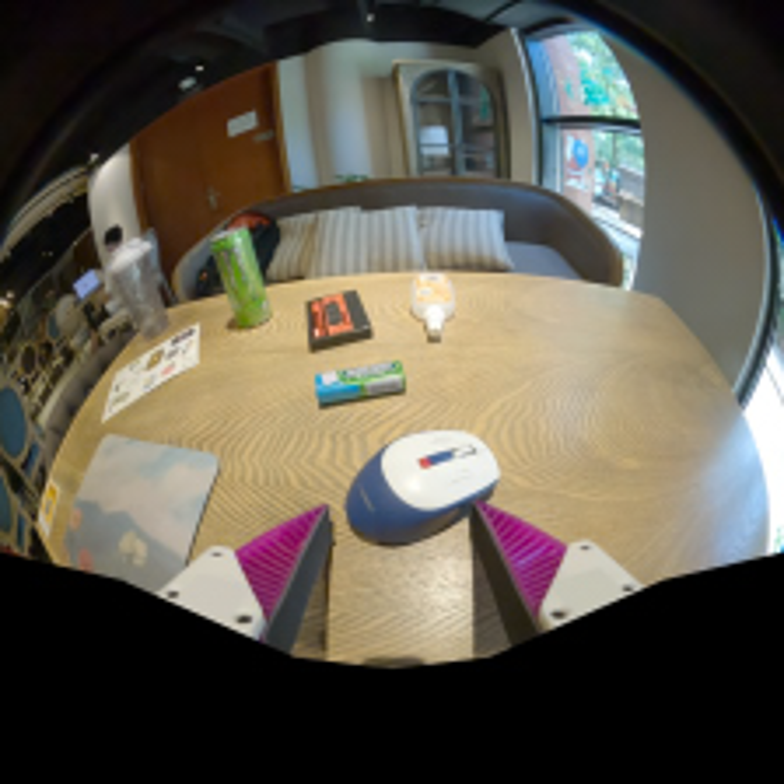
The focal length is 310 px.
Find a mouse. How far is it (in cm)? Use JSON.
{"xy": [418, 484], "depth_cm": 17.7}
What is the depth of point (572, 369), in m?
0.297
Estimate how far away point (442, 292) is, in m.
0.392
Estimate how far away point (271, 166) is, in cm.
214.0
